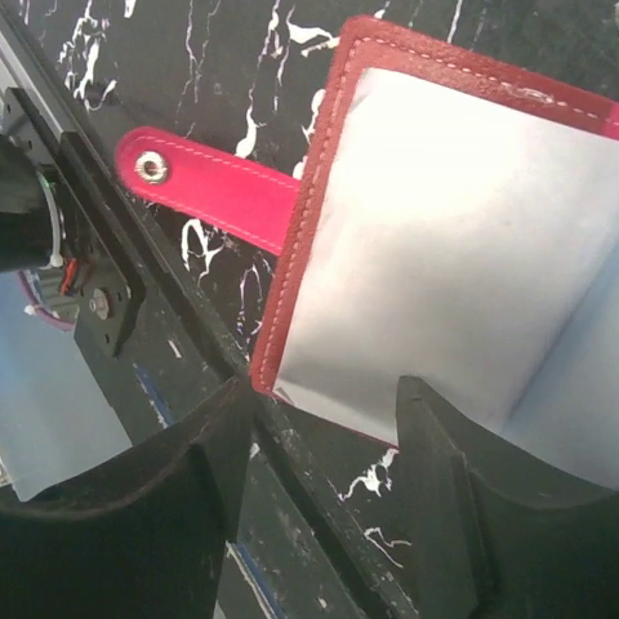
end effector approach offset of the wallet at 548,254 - 0.011 metres
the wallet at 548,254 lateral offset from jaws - 0.052 metres right
